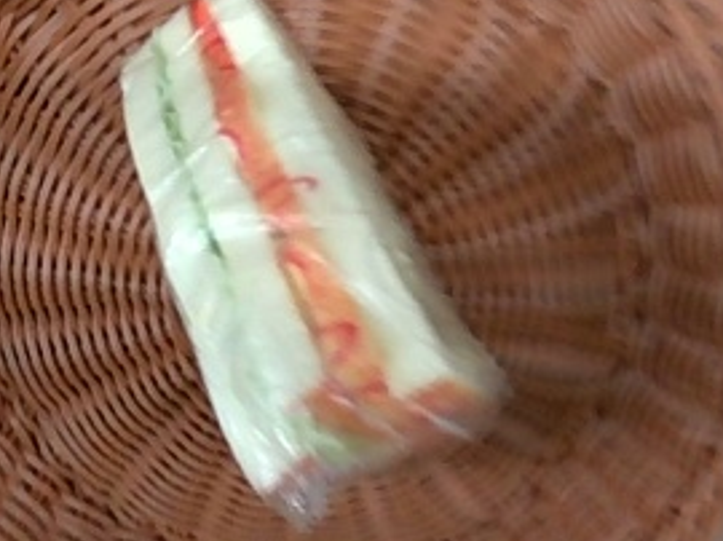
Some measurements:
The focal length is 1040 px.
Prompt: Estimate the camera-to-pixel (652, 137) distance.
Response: 29.9 centimetres

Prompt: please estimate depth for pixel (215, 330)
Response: 23.3 centimetres

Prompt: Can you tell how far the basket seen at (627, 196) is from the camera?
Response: 31.3 centimetres

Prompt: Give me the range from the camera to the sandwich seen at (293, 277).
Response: 23.0 centimetres

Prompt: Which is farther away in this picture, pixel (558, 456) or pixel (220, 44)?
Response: pixel (558, 456)

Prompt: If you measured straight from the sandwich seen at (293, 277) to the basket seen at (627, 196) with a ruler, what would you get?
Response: 13.0 centimetres

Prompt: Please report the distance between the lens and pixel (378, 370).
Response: 21.8 centimetres

